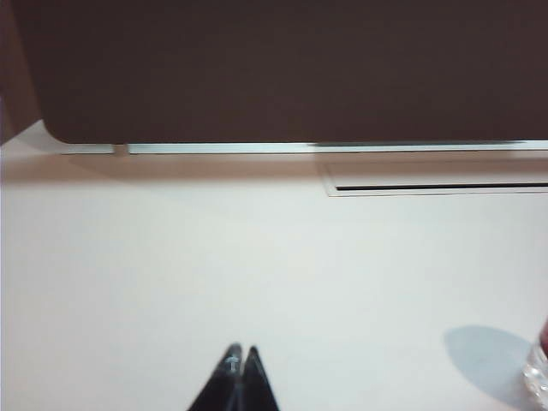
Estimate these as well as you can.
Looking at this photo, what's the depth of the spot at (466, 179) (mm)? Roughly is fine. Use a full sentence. The range from the camera to the spot at (466, 179) is 568 mm.
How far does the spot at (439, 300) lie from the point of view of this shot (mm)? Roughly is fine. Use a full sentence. As far as I can tell, the spot at (439, 300) is 340 mm from the camera.
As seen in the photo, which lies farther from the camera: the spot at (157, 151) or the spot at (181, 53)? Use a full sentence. Of the two, the spot at (157, 151) and the spot at (181, 53), the farther is the spot at (157, 151).
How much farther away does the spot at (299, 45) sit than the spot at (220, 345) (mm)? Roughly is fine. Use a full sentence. The additional distance from the camera to the spot at (299, 45), beyond the spot at (220, 345), is 248 mm.
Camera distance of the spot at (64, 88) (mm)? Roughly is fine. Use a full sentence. The spot at (64, 88) sits 550 mm from the camera.
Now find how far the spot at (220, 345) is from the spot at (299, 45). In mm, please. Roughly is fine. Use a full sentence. Measured point to point, the spot at (299, 45) and the spot at (220, 345) are 417 mm apart.
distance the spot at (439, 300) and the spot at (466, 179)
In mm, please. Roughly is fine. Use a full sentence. Measured point to point, the spot at (439, 300) and the spot at (466, 179) are 289 mm apart.
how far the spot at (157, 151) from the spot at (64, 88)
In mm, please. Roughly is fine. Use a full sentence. The vector from the spot at (157, 151) to the spot at (64, 88) has a length of 153 mm.
